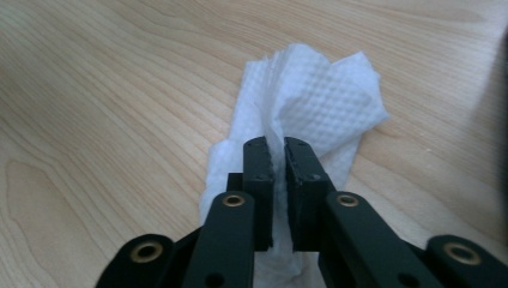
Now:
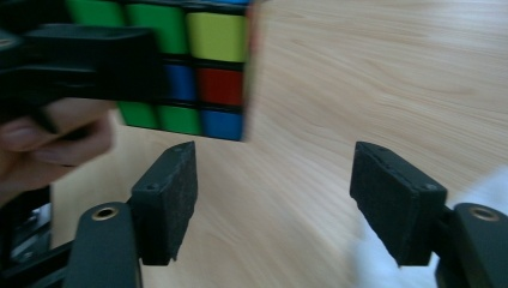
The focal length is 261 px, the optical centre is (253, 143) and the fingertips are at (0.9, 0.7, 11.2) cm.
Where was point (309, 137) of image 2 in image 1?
[161, 30]
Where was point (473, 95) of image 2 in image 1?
out of view
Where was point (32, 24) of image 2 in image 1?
out of view
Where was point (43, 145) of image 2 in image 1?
out of view
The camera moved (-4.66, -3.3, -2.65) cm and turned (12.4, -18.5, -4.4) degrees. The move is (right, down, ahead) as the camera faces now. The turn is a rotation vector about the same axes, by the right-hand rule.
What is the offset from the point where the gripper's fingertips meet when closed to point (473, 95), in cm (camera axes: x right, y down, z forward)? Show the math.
Match in image 1: out of view, so can't triangulate
Estimated depth: about 19.7 cm
Right of the camera: about 16.8 cm
Down from the camera: about -3.7 cm
Offset = (right, down, depth) - fingertips = (16.8, -3.7, 19.7) - (0.9, 0.7, 11.2) = (15.9, -4.4, 8.5) cm
Would the fingertips close on that exact spot? no
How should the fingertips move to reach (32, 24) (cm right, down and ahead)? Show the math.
Match in image 1: out of view, so can't triangulate
Estimated depth: about 12.3 cm
Right of the camera = (x - centre x) * depth / focal length = (32 - 253) * 12.3 / 261 = -10.4 cm
Down from the camera = (y - centre y) * depth / focal length = (24 - 143) * 12.3 / 261 = -5.6 cm
Offset = (right, down, depth) - fingertips = (-10.4, -5.6, 12.3) - (0.9, 0.7, 11.2) = (-11.3, -6.3, 1.1) cm
Would the fingertips close on that exact spot? no
